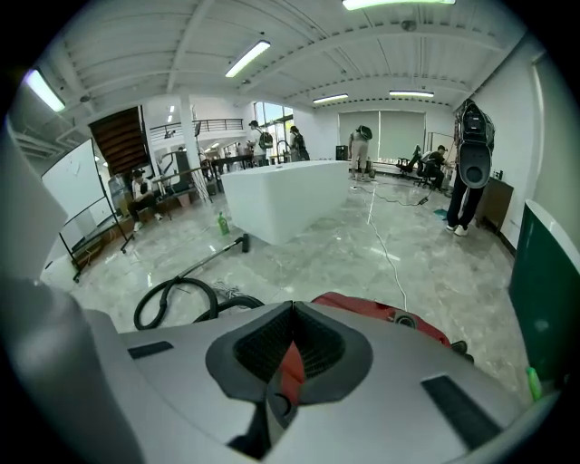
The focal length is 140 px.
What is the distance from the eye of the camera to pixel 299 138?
135.37 inches

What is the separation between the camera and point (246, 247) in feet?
3.675

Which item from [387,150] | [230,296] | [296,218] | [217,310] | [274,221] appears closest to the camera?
[217,310]

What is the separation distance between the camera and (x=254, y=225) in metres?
1.213

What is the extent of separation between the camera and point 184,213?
7.459 ft

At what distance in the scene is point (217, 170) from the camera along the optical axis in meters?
3.348

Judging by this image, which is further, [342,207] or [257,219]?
[342,207]

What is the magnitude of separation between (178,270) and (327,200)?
162.6cm

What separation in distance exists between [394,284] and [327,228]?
2.528ft

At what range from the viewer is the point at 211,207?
2349 millimetres

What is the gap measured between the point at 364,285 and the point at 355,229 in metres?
0.667

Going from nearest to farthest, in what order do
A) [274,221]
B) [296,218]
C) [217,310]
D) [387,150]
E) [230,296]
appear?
[217,310] < [230,296] < [274,221] < [296,218] < [387,150]

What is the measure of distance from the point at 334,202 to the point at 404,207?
1.179 m

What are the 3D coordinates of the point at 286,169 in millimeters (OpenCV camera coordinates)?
(-43, -457, 910)

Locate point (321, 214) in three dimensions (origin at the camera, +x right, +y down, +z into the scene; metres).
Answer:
(0.313, -0.217, 1.491)

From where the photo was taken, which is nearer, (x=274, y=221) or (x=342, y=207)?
(x=274, y=221)

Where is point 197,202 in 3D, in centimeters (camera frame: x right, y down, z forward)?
(-229.5, -75.3, 286.0)

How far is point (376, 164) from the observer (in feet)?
15.562

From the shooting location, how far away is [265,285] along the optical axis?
800mm

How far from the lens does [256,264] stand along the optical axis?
3.181 feet

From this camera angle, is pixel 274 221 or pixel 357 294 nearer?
pixel 357 294

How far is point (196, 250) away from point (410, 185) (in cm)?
503.8

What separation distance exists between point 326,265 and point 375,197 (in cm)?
194.6
